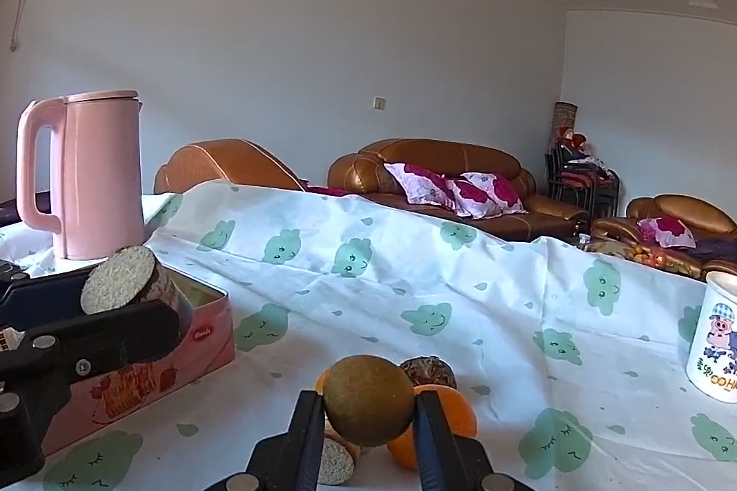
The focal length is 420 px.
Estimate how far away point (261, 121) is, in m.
2.497
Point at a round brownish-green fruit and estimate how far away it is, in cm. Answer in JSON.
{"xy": [368, 393], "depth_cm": 11.0}
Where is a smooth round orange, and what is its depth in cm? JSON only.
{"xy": [461, 418], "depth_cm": 19.7}
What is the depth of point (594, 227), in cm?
317.5
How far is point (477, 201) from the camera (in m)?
2.815
